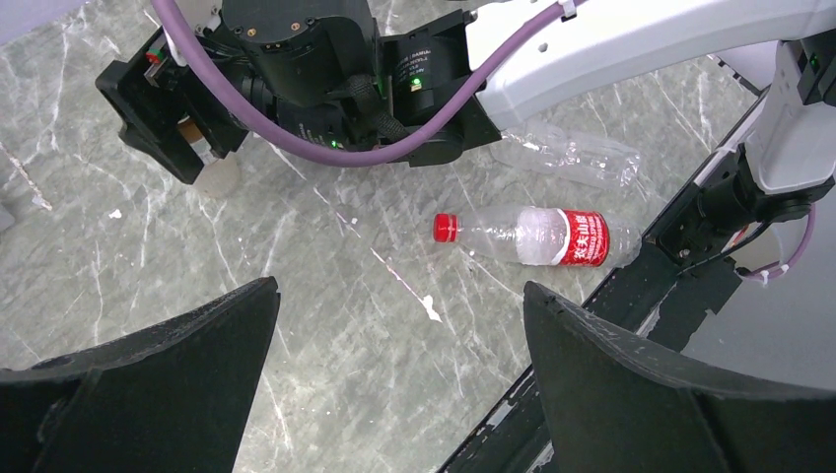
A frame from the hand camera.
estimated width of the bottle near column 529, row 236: 0.063 metres
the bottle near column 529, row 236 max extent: 0.232 metres
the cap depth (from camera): 0.465 metres
